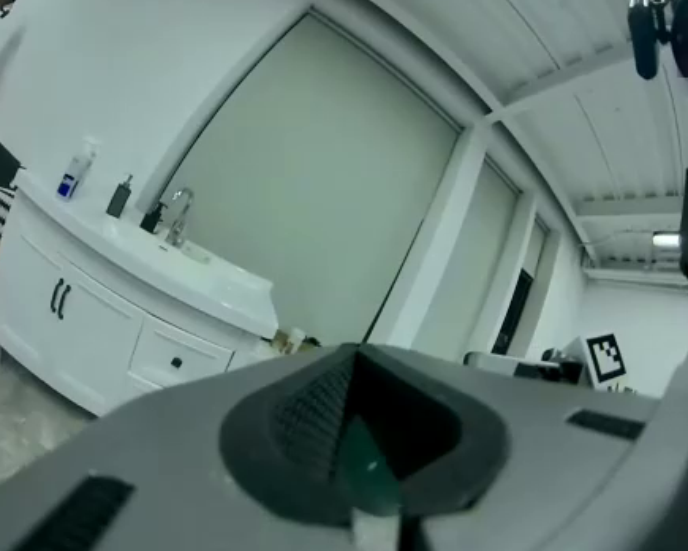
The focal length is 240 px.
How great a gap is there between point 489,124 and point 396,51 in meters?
0.966

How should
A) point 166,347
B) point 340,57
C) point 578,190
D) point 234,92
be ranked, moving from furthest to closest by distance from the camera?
point 578,190
point 340,57
point 234,92
point 166,347

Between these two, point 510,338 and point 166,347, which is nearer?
point 166,347

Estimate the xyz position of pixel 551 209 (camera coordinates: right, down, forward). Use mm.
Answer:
(2188, -604, 1941)

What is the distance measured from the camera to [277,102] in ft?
3.724

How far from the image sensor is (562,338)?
2482 millimetres

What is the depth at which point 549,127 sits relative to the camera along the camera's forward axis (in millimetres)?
1344

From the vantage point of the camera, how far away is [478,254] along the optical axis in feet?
6.141

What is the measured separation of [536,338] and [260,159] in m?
3.076

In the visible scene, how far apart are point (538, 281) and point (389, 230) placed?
2.053m

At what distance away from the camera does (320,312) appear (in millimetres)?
1502

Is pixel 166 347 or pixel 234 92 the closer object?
pixel 166 347

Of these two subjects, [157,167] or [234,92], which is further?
[234,92]

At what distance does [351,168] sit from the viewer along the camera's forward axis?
1374 millimetres

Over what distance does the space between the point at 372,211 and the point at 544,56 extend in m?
1.653

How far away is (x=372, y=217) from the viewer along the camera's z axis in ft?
4.891

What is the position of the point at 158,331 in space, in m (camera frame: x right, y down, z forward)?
(-0.549, 0.187, 0.631)

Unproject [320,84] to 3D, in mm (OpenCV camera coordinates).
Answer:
(-167, -1172, 1188)

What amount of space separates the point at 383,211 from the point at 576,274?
3.022m

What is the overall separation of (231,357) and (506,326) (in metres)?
2.617

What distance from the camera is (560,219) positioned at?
2041 millimetres

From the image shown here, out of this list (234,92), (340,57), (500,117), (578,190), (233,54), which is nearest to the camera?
(233,54)

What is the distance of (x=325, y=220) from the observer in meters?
1.388
